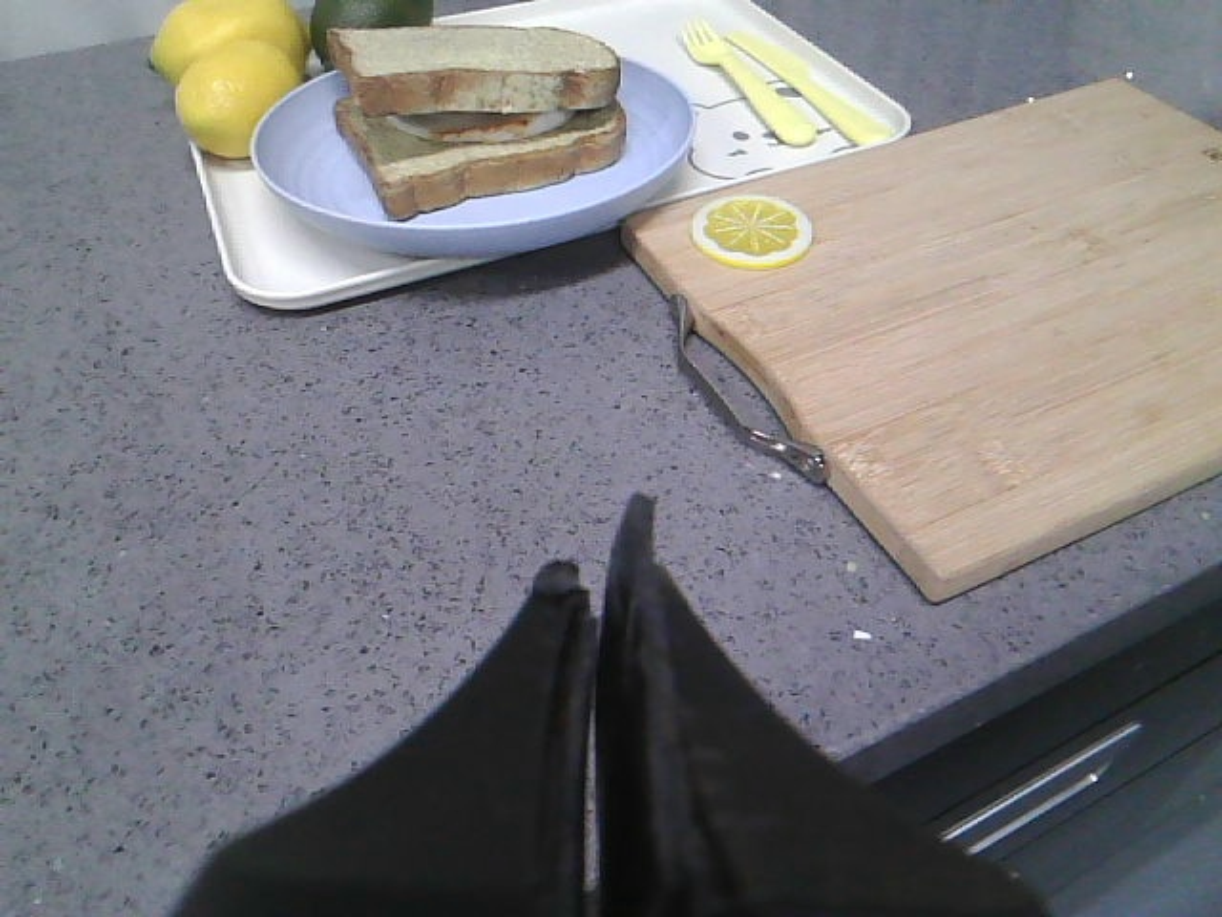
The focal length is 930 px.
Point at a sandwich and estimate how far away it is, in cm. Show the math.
Pixel: (455, 113)
Opposite edges: (337, 125), (625, 115)
Span in pixels = √((625 - 337)² + (125 - 115)²) = 288 px
Physical span ≈ 15.2 cm
Depth = focal length · physical span / span in pixels = 930 · 15.2 / 288 = 49.1 cm
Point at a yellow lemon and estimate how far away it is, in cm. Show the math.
Pixel: (226, 90)
Opposite edges: (196, 142), (267, 42)
Span in pixels = √((267 - 196)² + (142 - 42)²) = 123 px
Physical span ≈ 6.8 cm
Depth = focal length · physical span / span in pixels = 930 · 6.8 / 123 = 51.4 cm
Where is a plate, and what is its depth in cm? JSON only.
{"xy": [308, 167], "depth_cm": 49.1}
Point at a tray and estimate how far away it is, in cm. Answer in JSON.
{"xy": [281, 262], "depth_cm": 45.4}
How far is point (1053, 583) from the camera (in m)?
0.324
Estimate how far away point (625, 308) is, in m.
0.433
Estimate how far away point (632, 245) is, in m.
0.452
